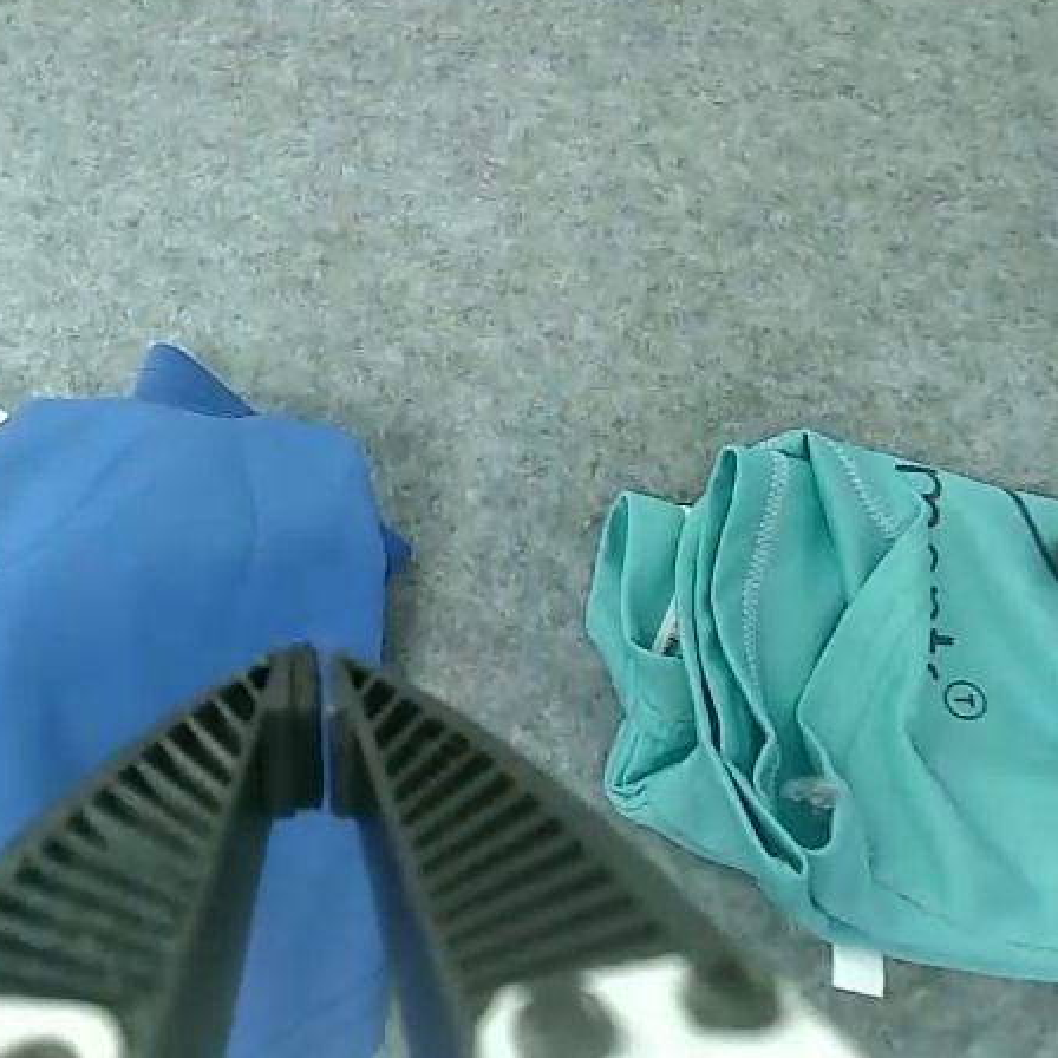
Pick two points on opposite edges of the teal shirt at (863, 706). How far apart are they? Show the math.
Physical size ≈ 13.8 cm
Opposite edges: (863, 449), (863, 943)
Size in the image = 943 - 449 = 494 px
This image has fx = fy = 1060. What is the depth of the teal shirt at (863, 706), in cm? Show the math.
Depth = focal length * physical size / size in the image = 1060 * 13.8 / 494 = 29.6 cm
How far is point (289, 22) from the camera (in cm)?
41.1
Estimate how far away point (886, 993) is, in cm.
30.6
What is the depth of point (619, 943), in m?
0.083
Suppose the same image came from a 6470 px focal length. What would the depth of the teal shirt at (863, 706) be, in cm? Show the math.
Depth = focal length * physical size / size in the image = 6470 * 13.8 / 494 = 180.7 cm
